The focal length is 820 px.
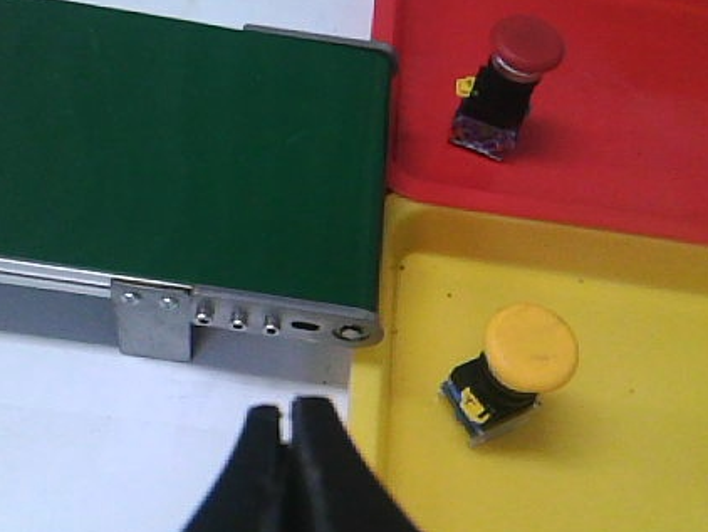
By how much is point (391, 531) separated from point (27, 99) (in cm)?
33.8

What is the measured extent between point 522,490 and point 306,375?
11.1 centimetres

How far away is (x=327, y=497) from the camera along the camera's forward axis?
3.46 inches

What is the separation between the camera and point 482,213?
0.42 meters

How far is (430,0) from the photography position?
1.776ft

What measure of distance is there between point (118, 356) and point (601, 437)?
23.1 centimetres

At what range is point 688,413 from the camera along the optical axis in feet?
1.37

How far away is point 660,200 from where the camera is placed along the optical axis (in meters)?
0.48

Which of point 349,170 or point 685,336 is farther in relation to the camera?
point 685,336

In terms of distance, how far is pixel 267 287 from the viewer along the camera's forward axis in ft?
1.11

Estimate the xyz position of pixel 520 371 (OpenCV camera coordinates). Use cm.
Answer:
(6.5, 4.1, 33.3)

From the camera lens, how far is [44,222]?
13.24 inches

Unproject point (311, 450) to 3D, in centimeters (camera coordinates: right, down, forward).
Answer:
(-0.5, 2.2, 9.8)

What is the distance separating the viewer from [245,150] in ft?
1.22

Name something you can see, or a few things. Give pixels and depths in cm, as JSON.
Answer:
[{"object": "bright yellow flat tray", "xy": [693, 495], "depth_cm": 39.7}, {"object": "bright red flat tray", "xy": [693, 111], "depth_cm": 52.4}]

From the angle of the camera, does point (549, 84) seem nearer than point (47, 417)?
No

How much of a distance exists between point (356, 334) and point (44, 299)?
0.16 meters

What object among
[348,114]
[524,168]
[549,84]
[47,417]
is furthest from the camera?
[549,84]
